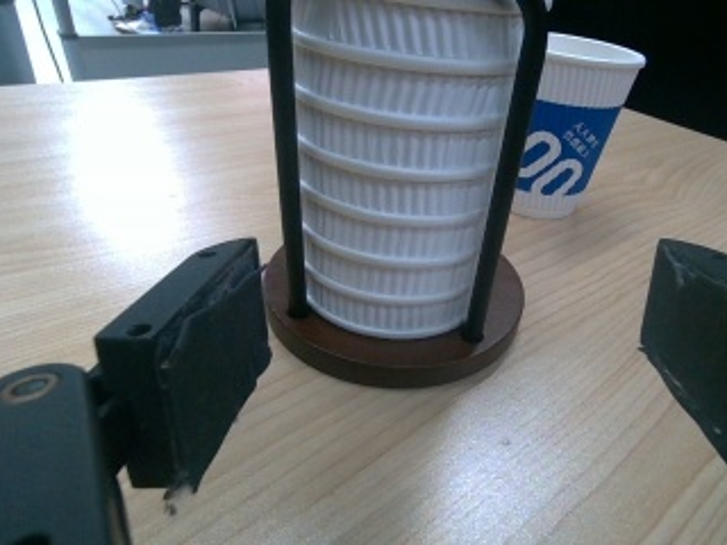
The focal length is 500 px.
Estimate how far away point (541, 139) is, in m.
0.26
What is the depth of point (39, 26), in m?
1.85
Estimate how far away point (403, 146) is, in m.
0.14
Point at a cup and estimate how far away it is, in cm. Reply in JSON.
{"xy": [589, 71], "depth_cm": 23.4}
